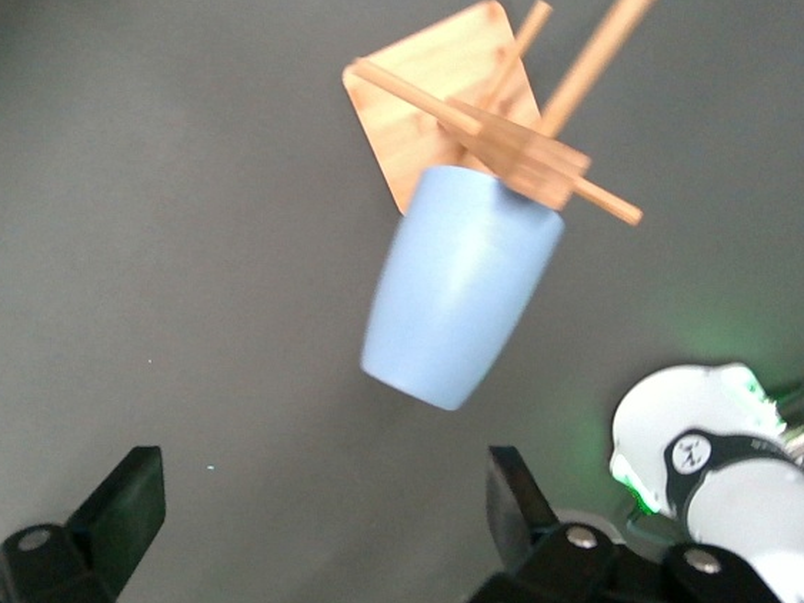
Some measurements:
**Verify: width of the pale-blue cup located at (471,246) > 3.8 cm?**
yes

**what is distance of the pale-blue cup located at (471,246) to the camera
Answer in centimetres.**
Somewhere near 24.9 cm.

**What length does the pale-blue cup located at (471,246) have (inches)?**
About 4.2 in.

